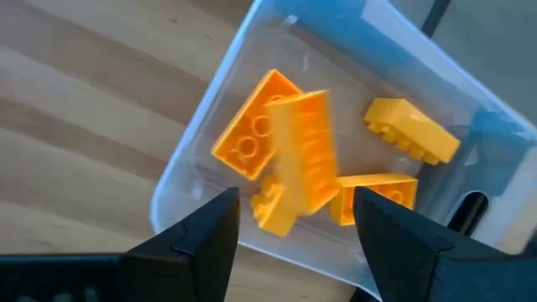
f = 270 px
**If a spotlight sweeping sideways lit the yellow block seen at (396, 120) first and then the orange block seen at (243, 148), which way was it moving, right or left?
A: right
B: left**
B: left

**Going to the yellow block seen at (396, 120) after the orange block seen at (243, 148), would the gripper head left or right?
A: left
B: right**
B: right

